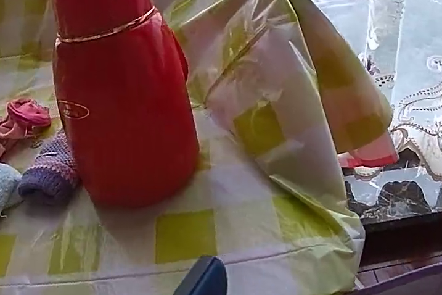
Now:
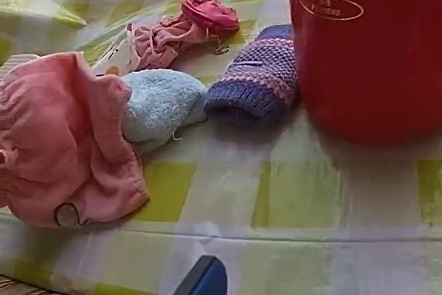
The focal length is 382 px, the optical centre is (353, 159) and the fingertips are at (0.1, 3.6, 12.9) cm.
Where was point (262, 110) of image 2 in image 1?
[54, 190]
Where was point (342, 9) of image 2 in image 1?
[78, 111]
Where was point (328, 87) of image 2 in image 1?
[91, 169]
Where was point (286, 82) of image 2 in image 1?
[70, 167]
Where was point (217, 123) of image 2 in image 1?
[29, 203]
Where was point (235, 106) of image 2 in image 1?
[37, 188]
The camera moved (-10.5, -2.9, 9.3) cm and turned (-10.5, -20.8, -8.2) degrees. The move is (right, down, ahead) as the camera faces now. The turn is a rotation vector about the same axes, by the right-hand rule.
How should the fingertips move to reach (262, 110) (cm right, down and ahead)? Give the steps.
Same point in image 1: (54, 190)
Lens distortion: too large to triangulate
Depth ≈ 29.0 cm
Right of the camera ≈ -7.1 cm
Down from the camera ≈ -3.8 cm
Offset = (right, down, depth) − fingertips = (-7.1, -3.8, 29.0) − (0.1, 3.6, 12.9) = (-7.2, -7.4, 16.1) cm
Between the fingers? no
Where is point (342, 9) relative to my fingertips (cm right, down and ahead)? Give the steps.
Same point in image 1: (78, 111)
Lens distortion: too large to triangulate
Depth ≈ 20.9 cm
Right of the camera ≈ -0.6 cm
Down from the camera ≈ -8.6 cm
Offset = (right, down, depth) − fingertips = (-0.6, -8.6, 20.9) − (0.1, 3.6, 12.9) = (-0.7, -12.2, 8.0) cm
Between the fingers? no
